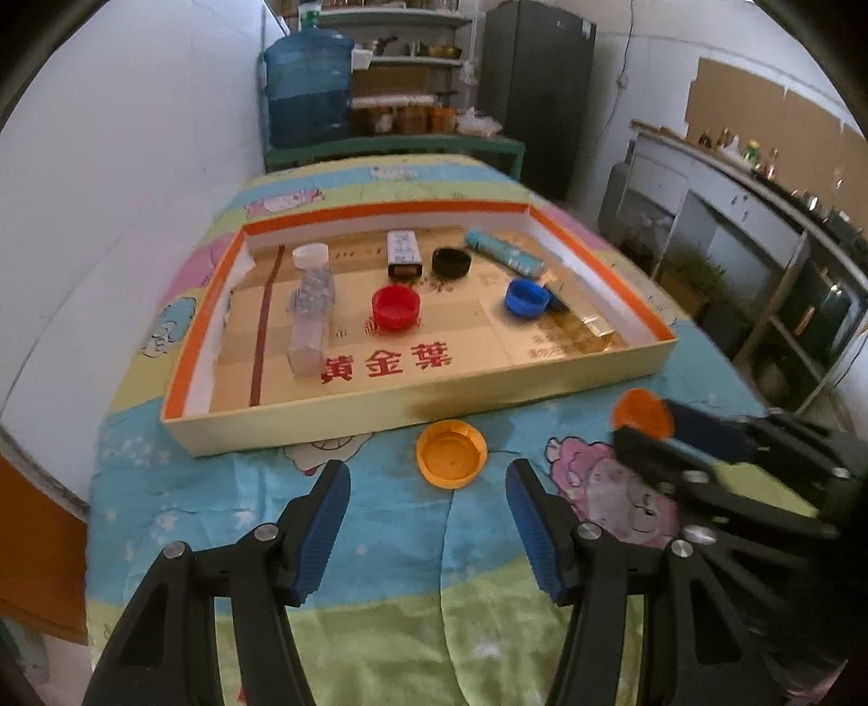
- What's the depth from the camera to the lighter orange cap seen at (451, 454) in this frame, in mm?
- Around 148 mm.
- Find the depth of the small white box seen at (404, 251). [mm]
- Somewhere near 243 mm.
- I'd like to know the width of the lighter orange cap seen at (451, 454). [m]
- Close to 0.032 m.
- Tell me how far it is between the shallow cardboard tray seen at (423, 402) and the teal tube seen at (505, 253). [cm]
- Roughly 17.6 cm.
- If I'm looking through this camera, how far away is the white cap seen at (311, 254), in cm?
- Approximately 24.5 cm.
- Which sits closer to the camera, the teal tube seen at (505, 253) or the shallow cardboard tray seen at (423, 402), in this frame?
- The shallow cardboard tray, by the look of it.
